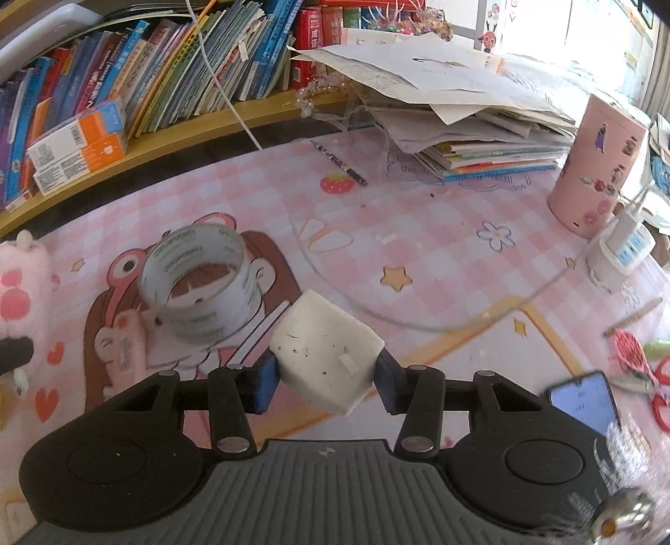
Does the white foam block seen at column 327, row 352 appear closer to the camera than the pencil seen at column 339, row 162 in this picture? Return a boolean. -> True
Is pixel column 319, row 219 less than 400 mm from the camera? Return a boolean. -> True
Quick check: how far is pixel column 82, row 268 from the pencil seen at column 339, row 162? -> 318 mm.
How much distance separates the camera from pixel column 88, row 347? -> 206 mm.
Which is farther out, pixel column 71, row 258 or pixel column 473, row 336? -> Pixel column 71, row 258.
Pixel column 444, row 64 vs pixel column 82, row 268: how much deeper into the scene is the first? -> 46 mm.
